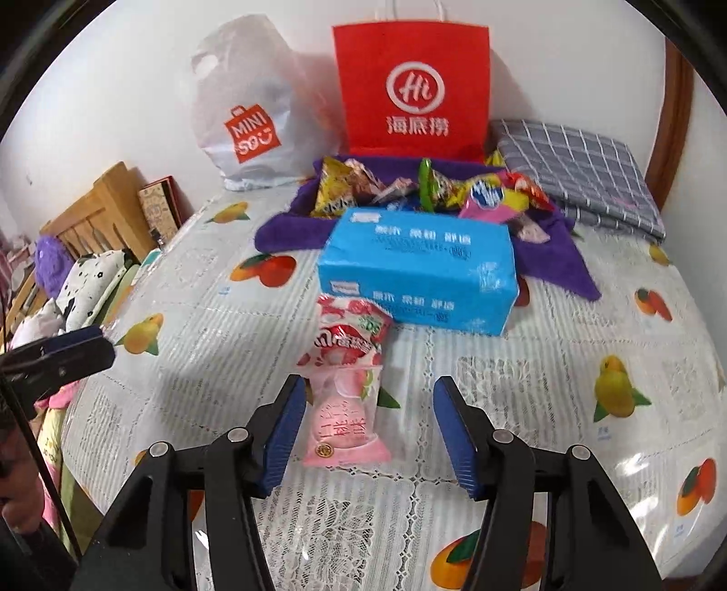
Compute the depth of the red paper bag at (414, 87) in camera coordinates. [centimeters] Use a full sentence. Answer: In camera coordinates, the red paper bag at (414, 87) has a depth of 30.6 centimeters.
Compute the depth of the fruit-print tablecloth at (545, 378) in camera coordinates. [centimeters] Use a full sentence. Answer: In camera coordinates, the fruit-print tablecloth at (545, 378) has a depth of 18.8 centimeters.
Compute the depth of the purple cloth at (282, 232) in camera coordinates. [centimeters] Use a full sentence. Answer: In camera coordinates, the purple cloth at (282, 232) has a depth of 29.7 centimeters.
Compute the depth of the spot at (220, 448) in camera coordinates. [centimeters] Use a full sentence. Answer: In camera coordinates, the spot at (220, 448) has a depth of 6.5 centimeters.
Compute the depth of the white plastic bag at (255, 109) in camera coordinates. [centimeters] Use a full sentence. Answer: In camera coordinates, the white plastic bag at (255, 109) has a depth of 32.4 centimeters.
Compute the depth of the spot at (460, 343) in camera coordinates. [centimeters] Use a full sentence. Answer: In camera coordinates, the spot at (460, 343) has a depth of 21.6 centimeters.
